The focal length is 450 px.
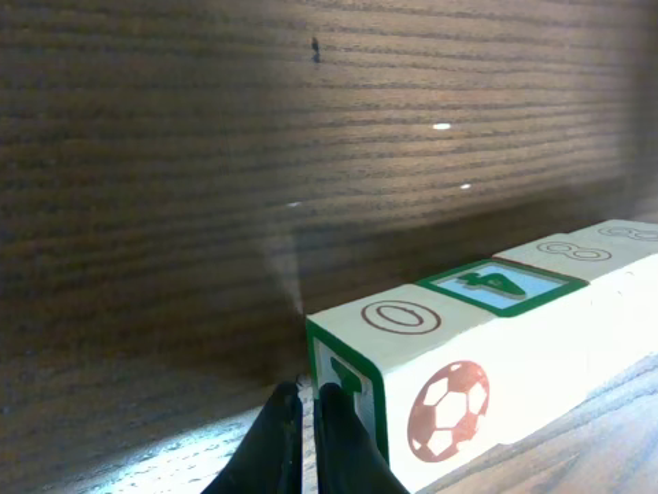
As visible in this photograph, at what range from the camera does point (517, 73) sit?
4.86 inches

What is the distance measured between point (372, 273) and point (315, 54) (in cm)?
5.1

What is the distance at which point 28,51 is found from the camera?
0.220 ft

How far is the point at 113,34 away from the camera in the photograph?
0.073 m

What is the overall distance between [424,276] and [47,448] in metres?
0.091

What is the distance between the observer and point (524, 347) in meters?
0.096

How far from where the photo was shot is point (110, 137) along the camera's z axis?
2.96 inches

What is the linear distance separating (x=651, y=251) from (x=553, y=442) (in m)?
0.084

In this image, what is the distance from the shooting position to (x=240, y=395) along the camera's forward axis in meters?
0.097

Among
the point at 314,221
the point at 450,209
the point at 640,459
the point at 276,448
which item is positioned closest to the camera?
the point at 276,448

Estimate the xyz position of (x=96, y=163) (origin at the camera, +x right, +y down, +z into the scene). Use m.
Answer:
(-0.040, -0.014, 0.075)

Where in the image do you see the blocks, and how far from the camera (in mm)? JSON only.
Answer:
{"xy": [512, 342], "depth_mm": 94}

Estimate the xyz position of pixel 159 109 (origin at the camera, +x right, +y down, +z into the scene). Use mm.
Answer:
(-31, -25, 79)

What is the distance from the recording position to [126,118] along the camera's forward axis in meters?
0.076

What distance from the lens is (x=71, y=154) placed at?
0.238 feet

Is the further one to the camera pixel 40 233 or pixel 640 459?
pixel 640 459

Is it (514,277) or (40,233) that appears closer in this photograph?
(40,233)

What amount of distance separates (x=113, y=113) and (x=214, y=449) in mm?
72
